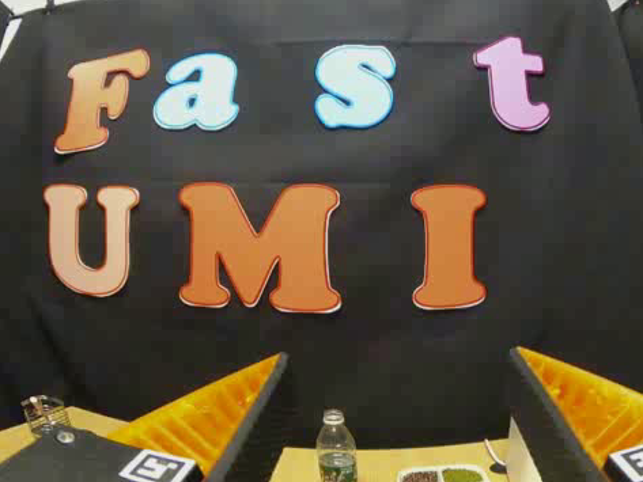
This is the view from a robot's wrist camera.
<question>Kindly provide the distance between point (513, 155) and point (118, 120).
a: 1816 mm
b: 1028 mm</question>
<answer>b: 1028 mm</answer>
<question>Let me know the depth of point (316, 26).
a: 536 mm
b: 1030 mm
c: 279 mm
d: 146 mm</question>
<answer>b: 1030 mm</answer>
<question>From the camera's point of view, is point (513, 155) more than 2000 mm away?
a: Yes
b: No</question>
<answer>b: No</answer>
<question>How much extra depth does point (558, 207) have over point (205, 420)?
a: 487 mm
b: 834 mm</question>
<answer>b: 834 mm</answer>
<question>What's the z-distance of point (193, 298) from the camera?
a: 2405 mm
b: 1533 mm
c: 976 mm
d: 622 mm</question>
<answer>c: 976 mm</answer>
<question>Give me the range from the camera to point (118, 120).
a: 1047 mm
b: 1691 mm</question>
<answer>a: 1047 mm</answer>
<question>camera to point (132, 60) distance pls
a: 3038 mm
b: 1064 mm
c: 629 mm
d: 1798 mm</question>
<answer>b: 1064 mm</answer>
